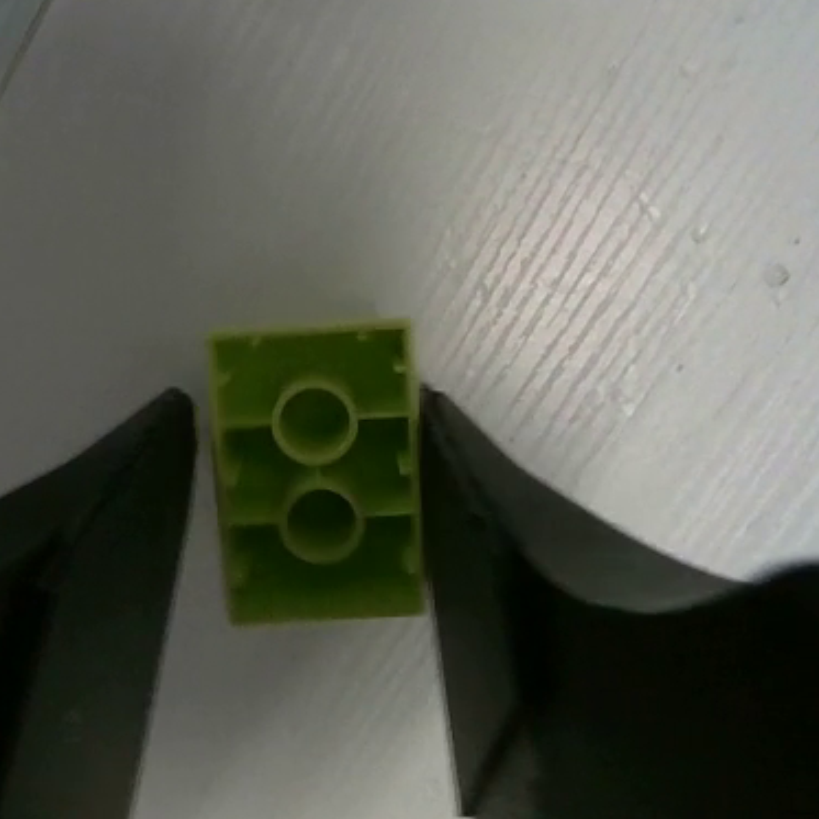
**Question:** What's your best estimate of how long the lime green lego at [312, 405] is? Answer in a sentence.
**Answer:** The span of the lime green lego at [312, 405] along its longest direction is 0.044 m.

**Question:** Looking at the lime green lego at [312, 405], how wide is it? Answer in a sentence.
**Answer:** The breadth of the lime green lego at [312, 405] is about 0.030 m.

**Question:** Distance of the lime green lego at [312, 405] from the lens? Answer in a sentence.
**Answer:** From where the picture was taken, the lime green lego at [312, 405] is about 0.129 m away.

